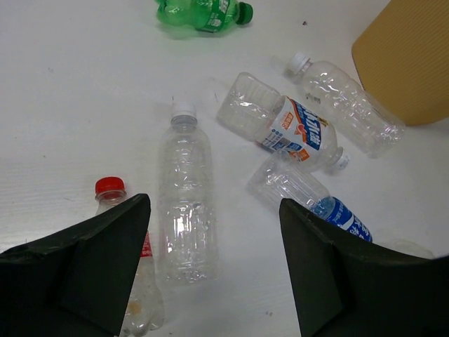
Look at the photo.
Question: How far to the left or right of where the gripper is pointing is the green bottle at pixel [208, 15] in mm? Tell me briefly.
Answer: Something like 21 millimeters to the left.

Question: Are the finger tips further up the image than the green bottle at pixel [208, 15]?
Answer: No.

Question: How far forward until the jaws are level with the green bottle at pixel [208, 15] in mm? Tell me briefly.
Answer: 341 millimeters more.

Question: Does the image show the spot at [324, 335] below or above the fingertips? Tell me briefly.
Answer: In the image, the spot at [324, 335] is below the fingertips.

